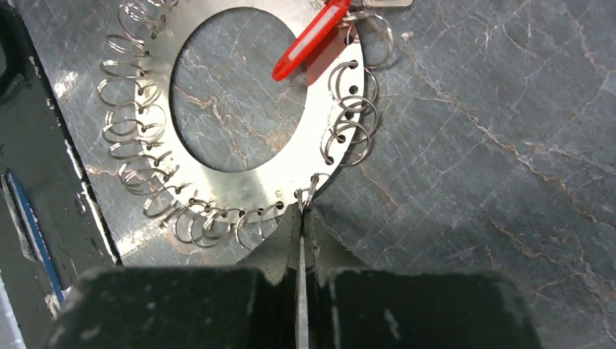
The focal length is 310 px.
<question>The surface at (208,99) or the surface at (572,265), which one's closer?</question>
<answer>The surface at (572,265).</answer>
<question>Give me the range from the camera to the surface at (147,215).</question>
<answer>0.194 m.</answer>
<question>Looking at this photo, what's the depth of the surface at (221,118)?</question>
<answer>0.172 m.</answer>
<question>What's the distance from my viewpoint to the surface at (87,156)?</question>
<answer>0.210 m.</answer>
